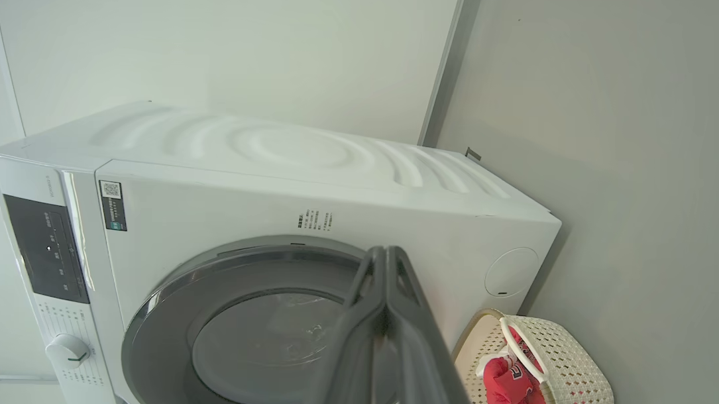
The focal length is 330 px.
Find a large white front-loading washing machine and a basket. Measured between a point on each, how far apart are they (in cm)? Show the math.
Large white front-loading washing machine: pixel (196, 219), depth ~ 40.8 cm
Basket: pixel (576, 390), depth ~ 42.8 cm
Difference across the image ~ 54.6 cm
Depth difference = 42.8 - 40.8 = 2.0 cm
Distance = sqrt(difference across the image**2 + depth difference**2) = sqrt(54.6**2 + 2.0**2) = 54.6 cm
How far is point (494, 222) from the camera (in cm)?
47.9
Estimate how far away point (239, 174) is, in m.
0.413
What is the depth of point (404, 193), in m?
0.488
